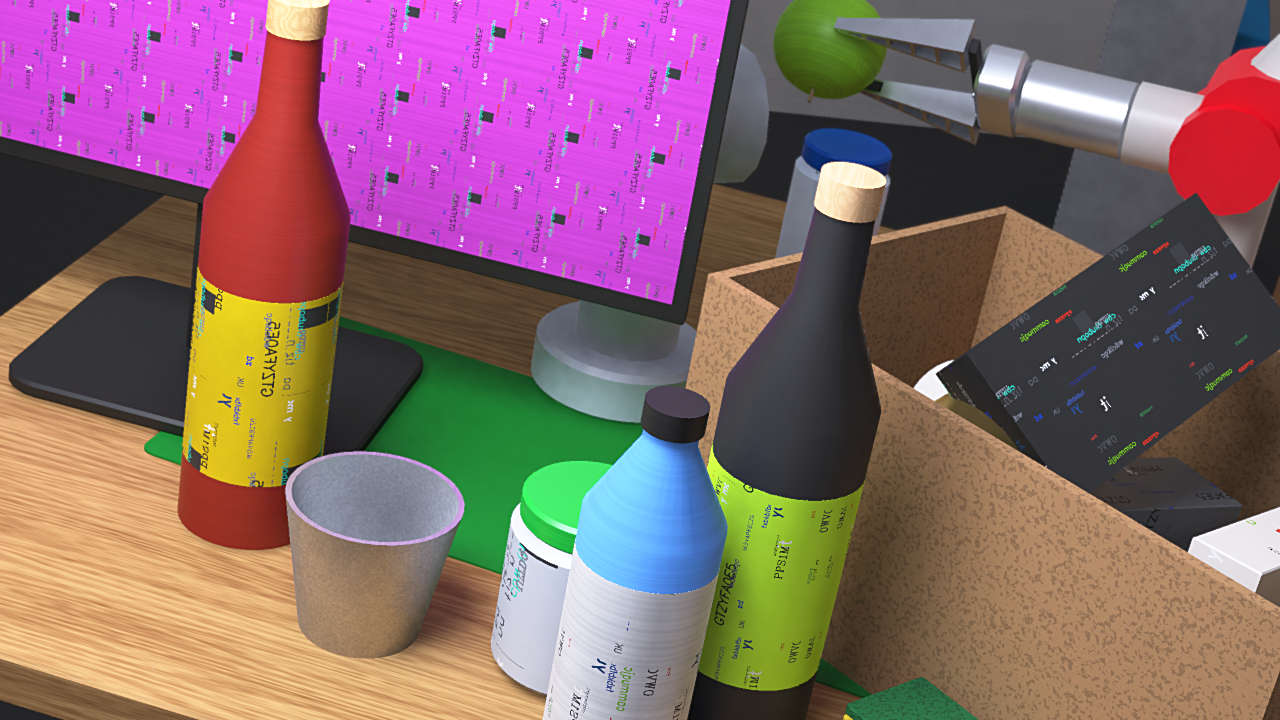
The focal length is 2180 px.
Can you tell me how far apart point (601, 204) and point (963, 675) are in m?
0.339

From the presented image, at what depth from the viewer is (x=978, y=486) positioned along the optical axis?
1075 mm

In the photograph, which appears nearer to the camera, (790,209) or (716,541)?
(716,541)

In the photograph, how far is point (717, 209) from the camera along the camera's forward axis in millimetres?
1731

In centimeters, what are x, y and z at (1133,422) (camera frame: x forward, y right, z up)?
(110.8, 25.1, -3.2)

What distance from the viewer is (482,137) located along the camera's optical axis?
1241 millimetres

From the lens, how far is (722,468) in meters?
1.042

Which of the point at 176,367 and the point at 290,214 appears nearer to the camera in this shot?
the point at 290,214

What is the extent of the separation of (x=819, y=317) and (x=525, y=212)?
0.970 ft

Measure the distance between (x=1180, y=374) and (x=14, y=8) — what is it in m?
0.696

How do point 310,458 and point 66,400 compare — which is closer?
point 310,458

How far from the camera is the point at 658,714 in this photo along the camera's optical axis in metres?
1.024

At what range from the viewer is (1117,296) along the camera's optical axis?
1129mm

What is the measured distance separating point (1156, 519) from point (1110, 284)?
0.137 meters

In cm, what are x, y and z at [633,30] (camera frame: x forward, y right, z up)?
(119.5, -0.4, 18.1)

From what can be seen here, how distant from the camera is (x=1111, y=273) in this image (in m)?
1.132

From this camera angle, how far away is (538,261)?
1265 millimetres
